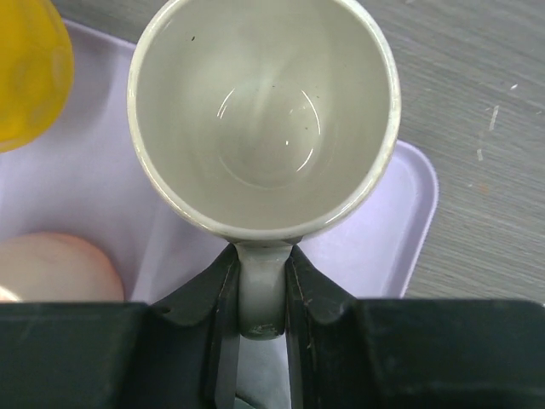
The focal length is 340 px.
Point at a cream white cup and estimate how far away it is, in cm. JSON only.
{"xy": [264, 102], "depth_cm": 14.5}
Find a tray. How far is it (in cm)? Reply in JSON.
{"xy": [78, 182], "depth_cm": 20.3}
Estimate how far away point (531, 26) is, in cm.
22.3
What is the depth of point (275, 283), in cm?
11.2
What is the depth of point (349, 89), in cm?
11.9
